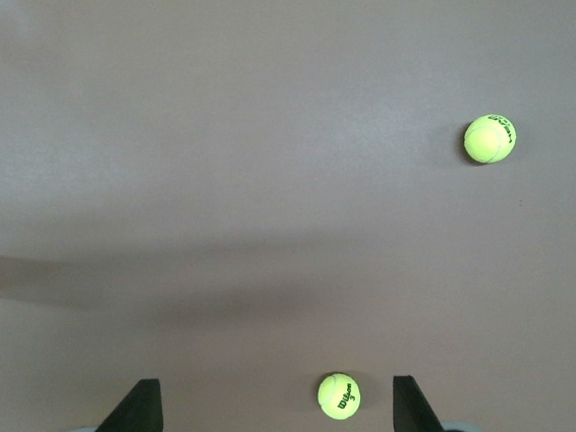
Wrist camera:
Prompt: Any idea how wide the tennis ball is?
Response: Approx. 7.0 centimeters.

